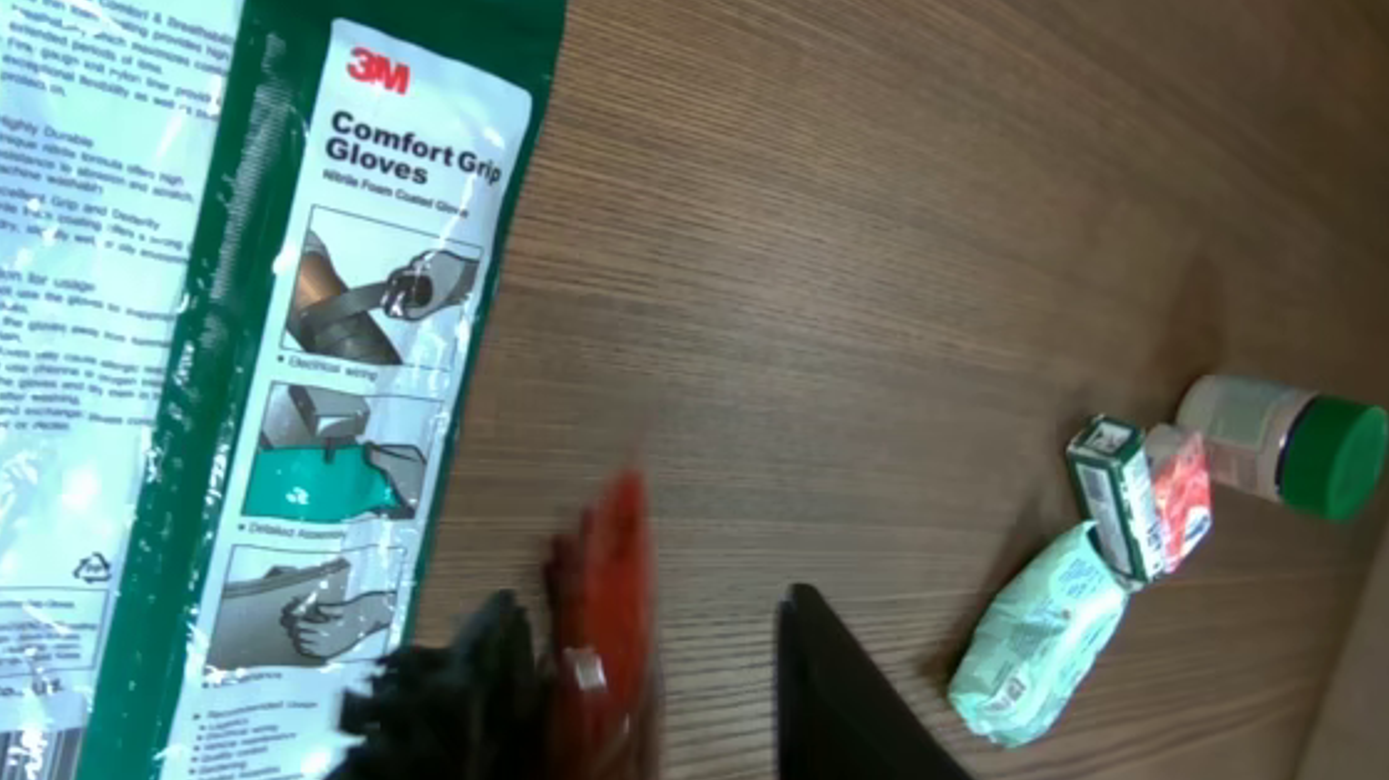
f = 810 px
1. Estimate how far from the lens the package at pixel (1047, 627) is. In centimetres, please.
The package at pixel (1047, 627) sits about 40.5 centimetres away.
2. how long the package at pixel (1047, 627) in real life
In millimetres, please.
Looks like 112 millimetres.
